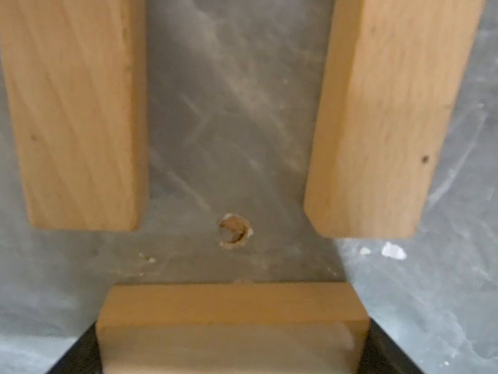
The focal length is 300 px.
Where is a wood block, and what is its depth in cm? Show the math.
Position in the image: (277, 334)
Edges: (98, 339), (367, 331)
Size in the image = sqrt((367 - 98)**2 + (339 - 331)**2) = 269 px
Physical size ~ 7.3 cm
Distance = focal length * physical size / size in the image = 300 * 7.3 / 269 = 8.1 cm
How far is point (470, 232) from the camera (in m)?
0.096
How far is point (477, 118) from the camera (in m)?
0.083
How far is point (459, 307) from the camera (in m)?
0.107
